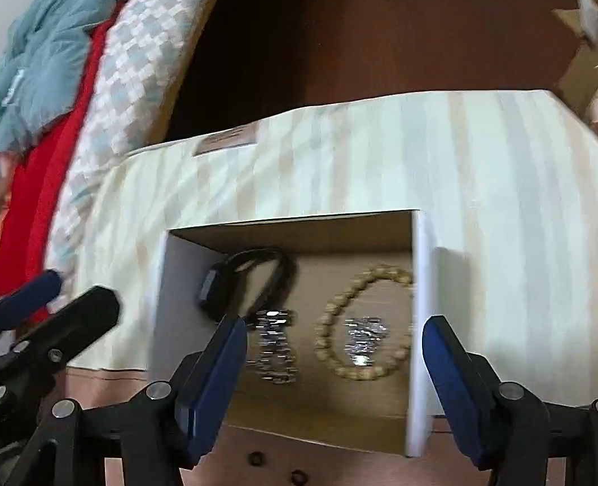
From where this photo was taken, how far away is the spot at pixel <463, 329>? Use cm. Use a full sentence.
The z-distance from the camera to the spot at pixel <463, 329> is 19.7 centimetres.

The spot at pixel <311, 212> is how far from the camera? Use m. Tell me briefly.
The depth of the spot at pixel <311, 212> is 0.271 metres.

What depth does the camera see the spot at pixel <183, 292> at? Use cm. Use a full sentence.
From the lens, the spot at pixel <183, 292> is about 24.8 centimetres away.

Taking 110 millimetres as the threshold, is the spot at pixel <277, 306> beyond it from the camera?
yes

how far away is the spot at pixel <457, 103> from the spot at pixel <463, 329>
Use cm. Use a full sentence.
The estimated distance from the spot at pixel <457, 103> to the spot at pixel <463, 329> is 16.7 centimetres.

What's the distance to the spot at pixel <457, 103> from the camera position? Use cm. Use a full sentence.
The distance between the lens and the spot at pixel <457, 103> is 23.1 centimetres.

